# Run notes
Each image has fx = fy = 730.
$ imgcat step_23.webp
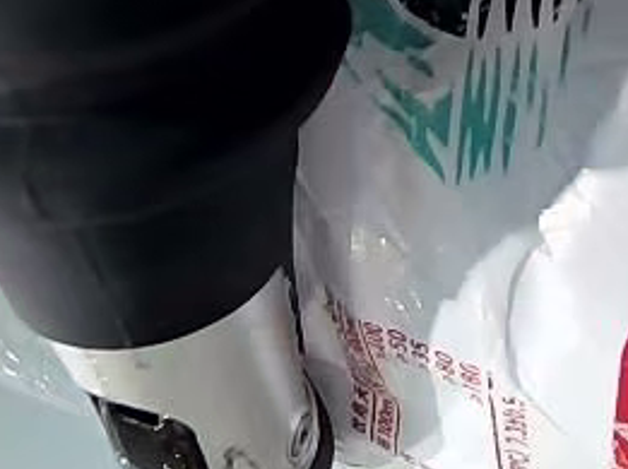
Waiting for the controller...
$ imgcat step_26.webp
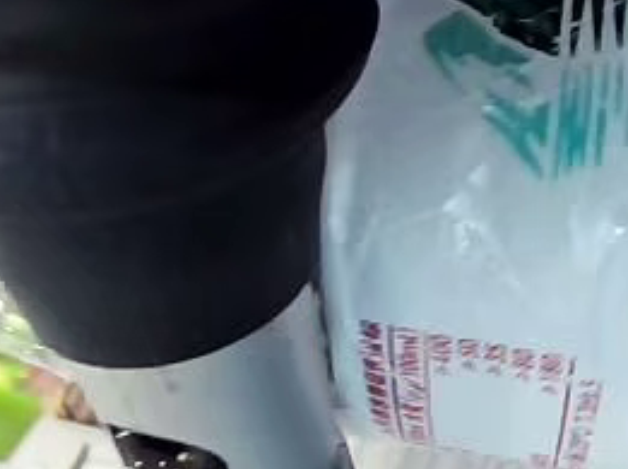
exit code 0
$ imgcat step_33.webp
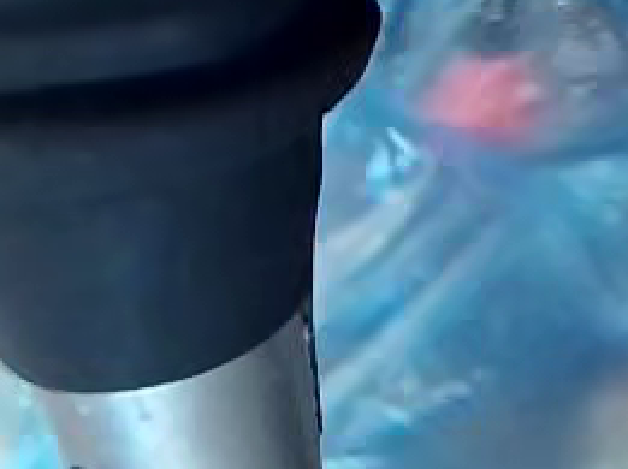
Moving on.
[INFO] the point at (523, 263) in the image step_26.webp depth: 7 cm
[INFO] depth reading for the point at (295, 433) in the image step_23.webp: 8 cm
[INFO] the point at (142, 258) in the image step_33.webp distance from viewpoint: 7 cm
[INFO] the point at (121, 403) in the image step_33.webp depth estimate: 8 cm
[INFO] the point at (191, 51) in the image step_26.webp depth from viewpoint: 5 cm
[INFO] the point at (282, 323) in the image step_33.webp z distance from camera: 8 cm
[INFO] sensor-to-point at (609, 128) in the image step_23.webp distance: 6 cm
